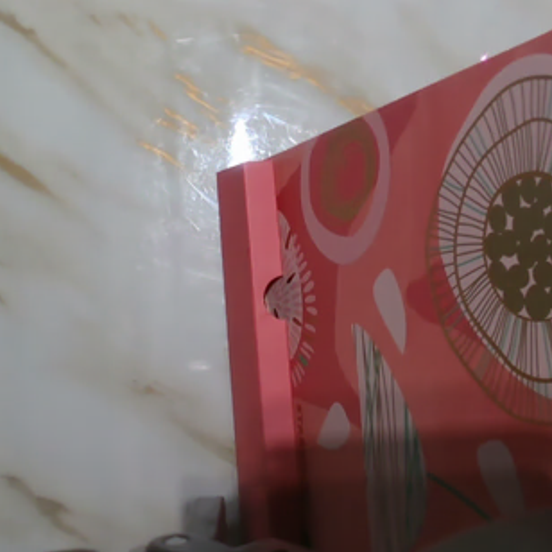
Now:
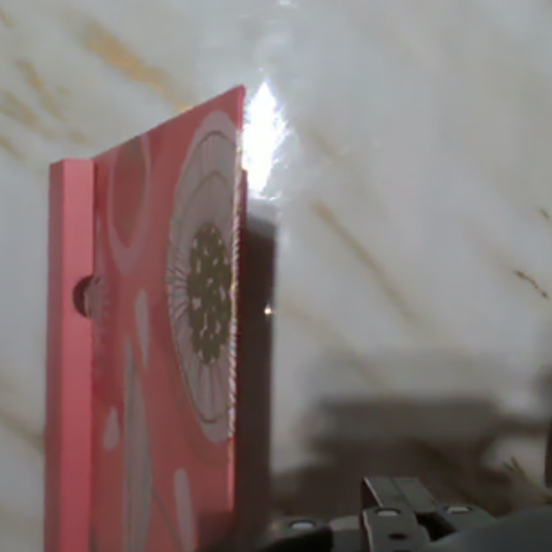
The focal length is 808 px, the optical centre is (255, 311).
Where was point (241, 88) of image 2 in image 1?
out of view
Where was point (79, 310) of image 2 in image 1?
[270, 313]
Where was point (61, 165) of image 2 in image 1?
[240, 170]
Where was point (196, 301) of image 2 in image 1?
[508, 260]
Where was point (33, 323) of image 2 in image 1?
[210, 334]
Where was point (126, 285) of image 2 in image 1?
[351, 273]
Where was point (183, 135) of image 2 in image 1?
[458, 95]
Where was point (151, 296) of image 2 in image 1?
[407, 273]
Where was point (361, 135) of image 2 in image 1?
hidden
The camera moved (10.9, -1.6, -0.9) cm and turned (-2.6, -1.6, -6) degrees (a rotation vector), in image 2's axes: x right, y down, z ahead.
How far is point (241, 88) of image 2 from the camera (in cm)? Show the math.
Match in image 1: out of view, so can't triangulate
Depth ≈ 23.1 cm
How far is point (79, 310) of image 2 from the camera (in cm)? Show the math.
Match in image 1: (270, 313)
Lens distortion: small
With the camera's turn undone = (270, 313) rotated by (2.6, 1.6, 6) degrees = (294, 279)
Parallax in x = 294 - 79 = 215 px
Pixels from centre = 294 - 255 = 39 px
Depth = (focal length · move right - pixels from centre · move ahead) / parallax = (808 · 10.9 - 39 · (-0.9)) / 215 = (8807.2 - (-35.1)) / 215 = 8842.3 / 215 = 41.1 cm
